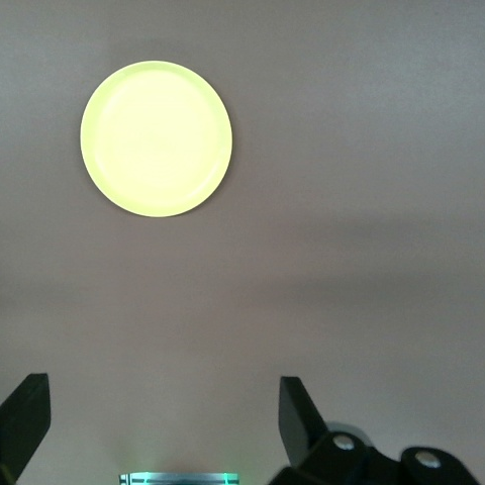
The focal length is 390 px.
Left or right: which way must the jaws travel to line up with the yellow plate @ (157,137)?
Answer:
Left.
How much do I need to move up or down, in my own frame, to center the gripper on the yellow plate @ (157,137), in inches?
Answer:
6.1 in up.
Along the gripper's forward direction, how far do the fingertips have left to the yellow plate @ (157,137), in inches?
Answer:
13.6 in.
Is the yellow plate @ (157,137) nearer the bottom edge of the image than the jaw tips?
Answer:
No.
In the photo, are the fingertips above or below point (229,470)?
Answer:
Above.
